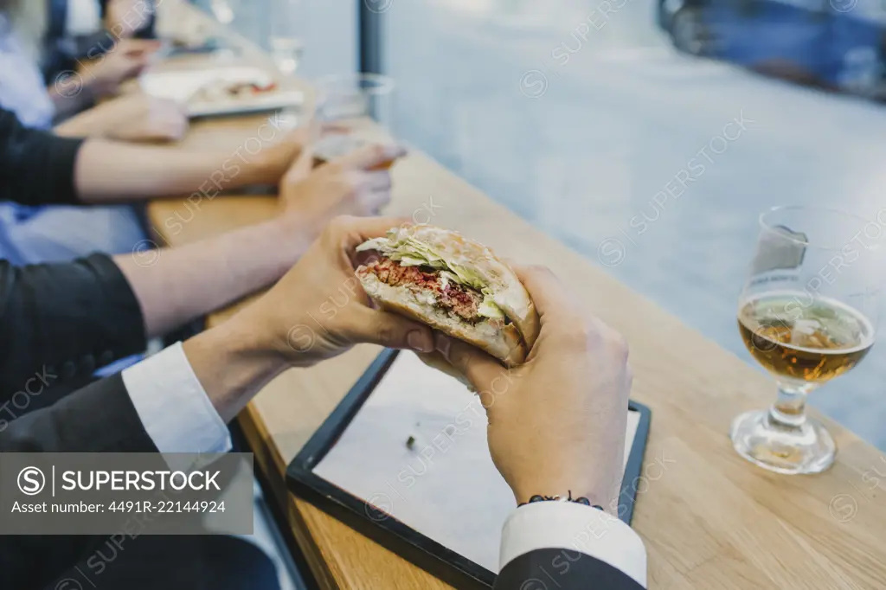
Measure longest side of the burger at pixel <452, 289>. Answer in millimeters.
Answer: roughly 119 mm
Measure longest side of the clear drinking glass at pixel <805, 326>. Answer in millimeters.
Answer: roughly 164 mm
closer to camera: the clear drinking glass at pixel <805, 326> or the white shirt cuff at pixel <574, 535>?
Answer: the white shirt cuff
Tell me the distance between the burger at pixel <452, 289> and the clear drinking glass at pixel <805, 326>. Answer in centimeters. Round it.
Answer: roughly 21 cm
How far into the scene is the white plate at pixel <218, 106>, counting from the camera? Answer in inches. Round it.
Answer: roughly 45 in
